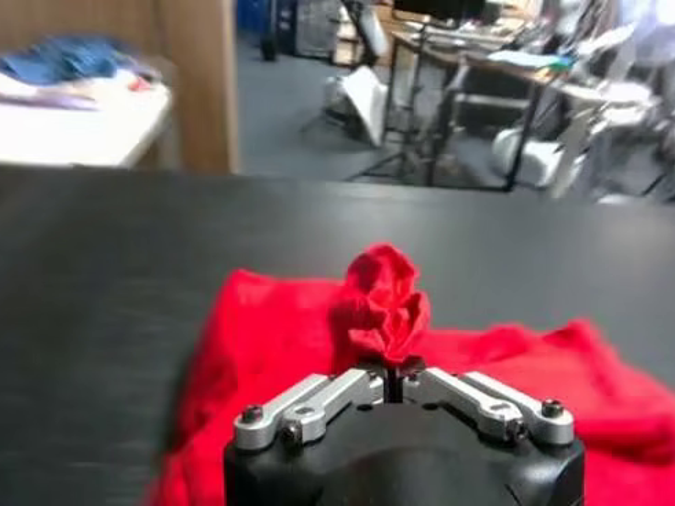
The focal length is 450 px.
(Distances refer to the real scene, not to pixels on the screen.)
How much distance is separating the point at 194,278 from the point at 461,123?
155.62 inches

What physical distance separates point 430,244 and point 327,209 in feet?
0.437

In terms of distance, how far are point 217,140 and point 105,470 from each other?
890 mm

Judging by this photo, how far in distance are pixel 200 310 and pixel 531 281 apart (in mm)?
329

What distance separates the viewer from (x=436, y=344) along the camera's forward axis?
340mm

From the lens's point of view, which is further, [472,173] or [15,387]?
[472,173]

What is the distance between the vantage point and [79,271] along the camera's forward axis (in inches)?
16.06

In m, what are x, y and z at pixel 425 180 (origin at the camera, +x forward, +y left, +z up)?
(2.422, -0.479, 0.390)

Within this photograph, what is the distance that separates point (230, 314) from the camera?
31.0cm

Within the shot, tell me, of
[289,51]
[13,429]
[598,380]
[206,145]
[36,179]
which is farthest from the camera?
[289,51]

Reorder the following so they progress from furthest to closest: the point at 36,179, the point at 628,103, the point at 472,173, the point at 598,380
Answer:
the point at 472,173
the point at 628,103
the point at 36,179
the point at 598,380

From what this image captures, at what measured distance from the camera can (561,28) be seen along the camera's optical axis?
255.9cm

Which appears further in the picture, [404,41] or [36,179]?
[404,41]

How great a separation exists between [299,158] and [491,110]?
75.63 inches

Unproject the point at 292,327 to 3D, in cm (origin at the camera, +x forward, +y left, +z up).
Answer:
(29.8, 2.9, -4.9)

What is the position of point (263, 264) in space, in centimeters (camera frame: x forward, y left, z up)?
(44.3, 7.1, -1.1)

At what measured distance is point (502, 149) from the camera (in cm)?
296.2

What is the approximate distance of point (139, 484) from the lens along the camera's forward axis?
253mm

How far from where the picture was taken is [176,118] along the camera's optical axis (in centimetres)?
113.1

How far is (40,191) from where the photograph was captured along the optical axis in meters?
0.519

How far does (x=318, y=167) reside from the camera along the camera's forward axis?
9.397 feet

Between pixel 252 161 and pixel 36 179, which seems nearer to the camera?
pixel 36 179

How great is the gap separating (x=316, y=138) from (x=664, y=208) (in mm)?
2832
